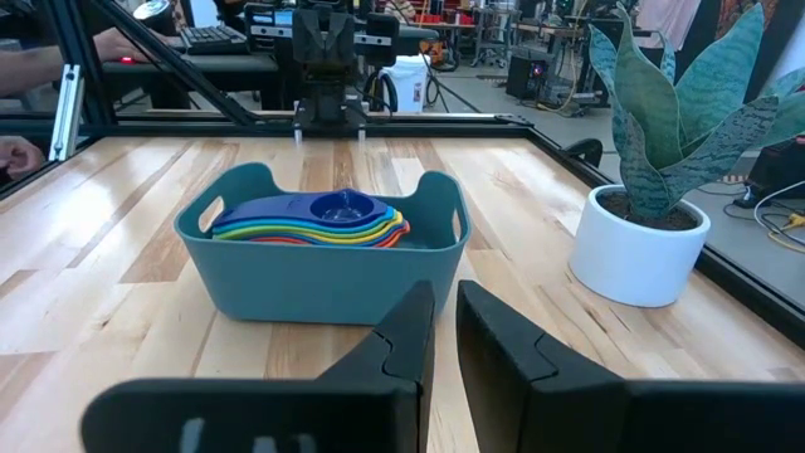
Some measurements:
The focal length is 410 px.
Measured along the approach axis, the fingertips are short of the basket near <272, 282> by 15 cm.
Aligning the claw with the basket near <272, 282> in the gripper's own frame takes 10 cm left and 8 cm down.
